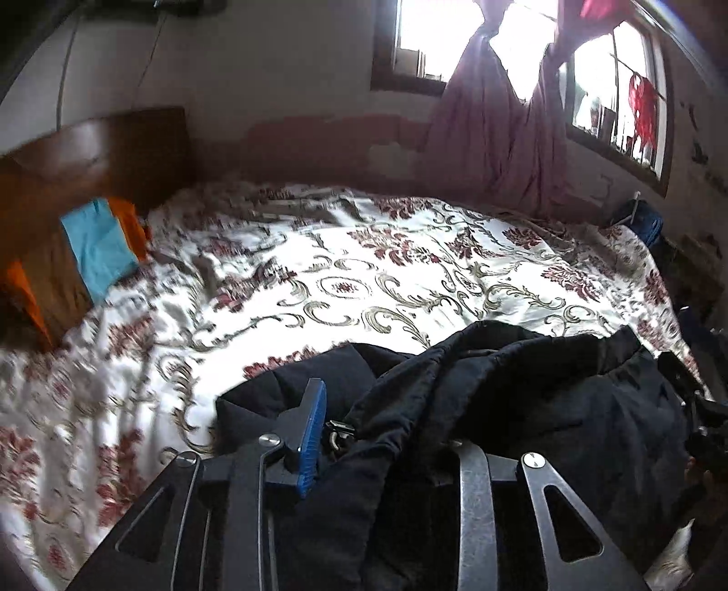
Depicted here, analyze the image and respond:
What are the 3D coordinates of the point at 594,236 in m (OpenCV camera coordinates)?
(1.041, -0.330, 0.879)

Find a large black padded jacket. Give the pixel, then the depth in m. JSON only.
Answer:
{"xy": [546, 400], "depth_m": 0.117}

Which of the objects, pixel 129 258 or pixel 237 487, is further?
pixel 129 258

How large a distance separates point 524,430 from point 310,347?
225mm

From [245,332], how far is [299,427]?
0.243 m

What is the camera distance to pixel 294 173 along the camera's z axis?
1102 millimetres

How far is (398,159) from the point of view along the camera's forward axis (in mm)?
1031

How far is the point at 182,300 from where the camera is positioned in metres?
0.434

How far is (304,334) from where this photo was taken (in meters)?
0.307

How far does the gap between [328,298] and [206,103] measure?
1301 millimetres

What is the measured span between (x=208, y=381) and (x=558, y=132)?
146.8 cm

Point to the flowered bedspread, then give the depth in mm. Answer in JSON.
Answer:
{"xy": [364, 273], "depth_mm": 440}

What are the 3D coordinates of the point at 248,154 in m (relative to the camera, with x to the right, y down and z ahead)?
(-0.521, -0.718, 1.057)

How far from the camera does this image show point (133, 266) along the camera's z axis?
0.501 metres

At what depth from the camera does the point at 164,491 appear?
47 mm

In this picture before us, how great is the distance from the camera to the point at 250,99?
907 millimetres

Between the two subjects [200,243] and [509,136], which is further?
[509,136]

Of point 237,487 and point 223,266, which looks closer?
point 237,487

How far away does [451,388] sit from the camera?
0.355 feet
